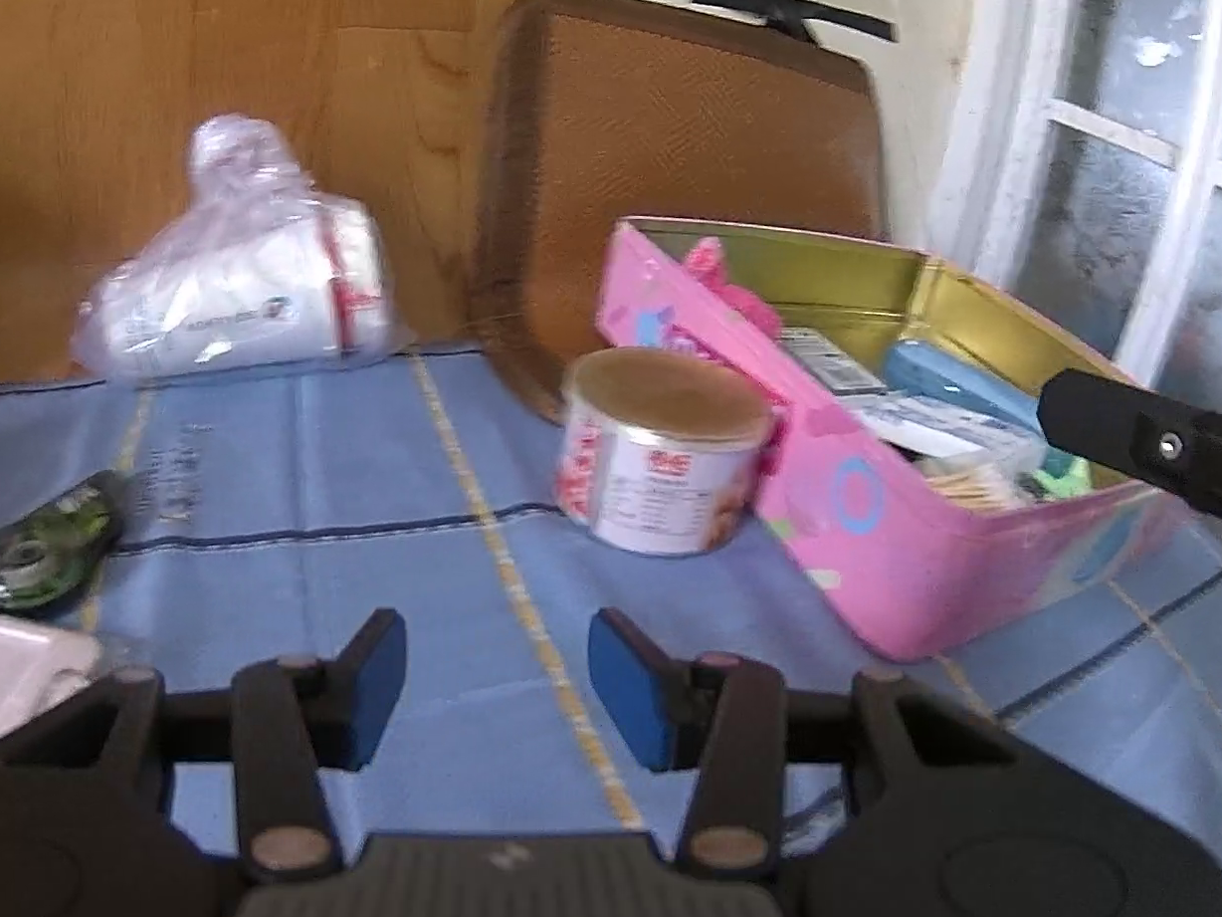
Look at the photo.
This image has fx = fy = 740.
Operator: How long would a straight line from the blue tablecloth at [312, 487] to the round can at [661, 457] be?
Robot: About 14.5 cm.
Operator: What's the actual width across the round can?
Robot: About 7.9 cm.
Operator: Of the round can and the pink tin, which one is farther from the camera?
Robot: The round can.
Operator: depth of the blue tablecloth
Robot: About 30.8 cm.
